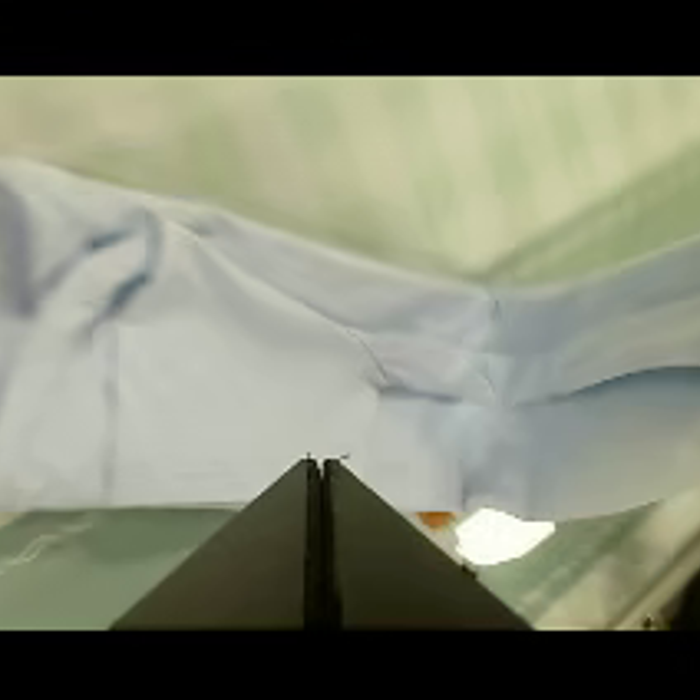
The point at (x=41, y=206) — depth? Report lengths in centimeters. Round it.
41 cm
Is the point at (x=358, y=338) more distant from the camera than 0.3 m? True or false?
True
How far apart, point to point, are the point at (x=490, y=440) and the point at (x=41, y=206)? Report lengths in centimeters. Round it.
34 cm
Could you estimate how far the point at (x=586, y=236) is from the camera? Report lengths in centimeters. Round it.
66 cm
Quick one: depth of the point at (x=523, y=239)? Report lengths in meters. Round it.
0.62 m
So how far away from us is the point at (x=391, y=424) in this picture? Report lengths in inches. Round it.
21 in
